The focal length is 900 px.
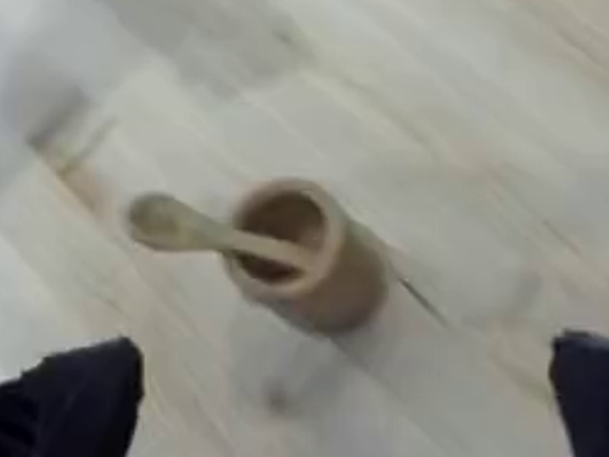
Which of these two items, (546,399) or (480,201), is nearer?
(546,399)

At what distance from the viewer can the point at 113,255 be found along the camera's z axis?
0.496 meters

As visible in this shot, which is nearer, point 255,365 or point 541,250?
point 541,250

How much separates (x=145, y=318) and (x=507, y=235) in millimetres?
192

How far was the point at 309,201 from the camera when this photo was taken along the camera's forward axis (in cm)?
40.5

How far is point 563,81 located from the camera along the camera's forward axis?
17.27 inches

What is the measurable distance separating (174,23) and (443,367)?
27.0 centimetres

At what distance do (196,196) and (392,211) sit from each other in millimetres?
112

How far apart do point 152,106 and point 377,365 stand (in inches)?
8.30

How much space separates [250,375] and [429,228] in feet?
0.373

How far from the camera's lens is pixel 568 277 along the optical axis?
40.1 cm

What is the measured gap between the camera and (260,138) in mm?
490

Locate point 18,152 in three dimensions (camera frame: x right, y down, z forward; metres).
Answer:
(-0.171, -0.045, 0.549)

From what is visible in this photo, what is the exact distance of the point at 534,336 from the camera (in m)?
0.396

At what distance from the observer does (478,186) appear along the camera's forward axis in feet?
1.423

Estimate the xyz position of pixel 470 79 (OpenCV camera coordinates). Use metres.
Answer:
(0.085, -0.075, 0.458)

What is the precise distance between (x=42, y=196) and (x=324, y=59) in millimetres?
182

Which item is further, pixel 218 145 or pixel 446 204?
pixel 218 145

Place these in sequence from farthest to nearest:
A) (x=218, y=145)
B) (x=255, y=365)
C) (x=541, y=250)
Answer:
1. (x=218, y=145)
2. (x=255, y=365)
3. (x=541, y=250)

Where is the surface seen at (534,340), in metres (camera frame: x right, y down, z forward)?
(0.103, 0.051, 0.395)

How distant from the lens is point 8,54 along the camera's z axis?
0.583 meters

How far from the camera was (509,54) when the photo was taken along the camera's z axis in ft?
1.492

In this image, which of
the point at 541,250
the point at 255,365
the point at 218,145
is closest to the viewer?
the point at 541,250
